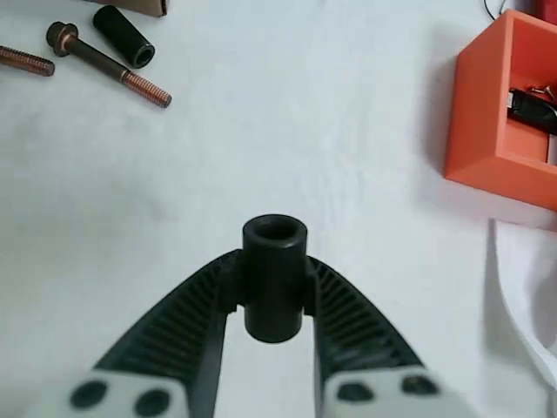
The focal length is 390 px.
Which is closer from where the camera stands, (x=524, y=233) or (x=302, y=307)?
(x=302, y=307)

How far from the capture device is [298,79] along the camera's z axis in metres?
0.261

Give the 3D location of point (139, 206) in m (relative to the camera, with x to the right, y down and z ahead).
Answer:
(-0.084, -0.001, 0.225)

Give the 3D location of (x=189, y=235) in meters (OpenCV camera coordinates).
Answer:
(-0.056, 0.015, 0.227)

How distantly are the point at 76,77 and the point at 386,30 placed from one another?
0.208m

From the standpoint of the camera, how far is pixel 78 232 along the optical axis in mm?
216

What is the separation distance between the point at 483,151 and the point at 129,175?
208 mm

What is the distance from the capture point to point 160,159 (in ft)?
0.764

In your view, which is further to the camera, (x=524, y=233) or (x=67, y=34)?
(x=524, y=233)

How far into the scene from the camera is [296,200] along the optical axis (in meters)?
0.244

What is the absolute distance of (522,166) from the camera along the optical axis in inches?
8.88

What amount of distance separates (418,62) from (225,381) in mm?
246

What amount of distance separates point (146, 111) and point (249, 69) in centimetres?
7.1

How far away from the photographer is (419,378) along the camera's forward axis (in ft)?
0.261

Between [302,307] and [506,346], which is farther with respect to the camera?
[506,346]

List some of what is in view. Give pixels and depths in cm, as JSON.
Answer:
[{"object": "black sleeve", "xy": [275, 277], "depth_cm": 12.2}]

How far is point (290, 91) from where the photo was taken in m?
0.258

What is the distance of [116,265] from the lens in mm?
217
